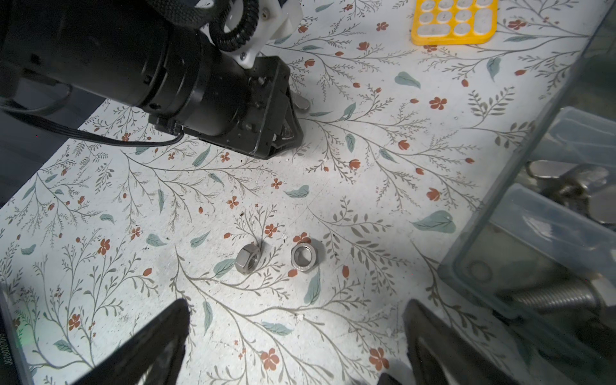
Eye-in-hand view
In tool terms, how much left/right and up/down until the tool tip points at the yellow calculator located at (448,21)? Give it in cm.
right by 18.5 cm / up by 13.7 cm
left or right of the gripper, the silver nut located at (249,255)?
left
How far does the hand need to go straight ahead to be even with the silver nut located at (249,255)? Give it in cm.
8.9 cm
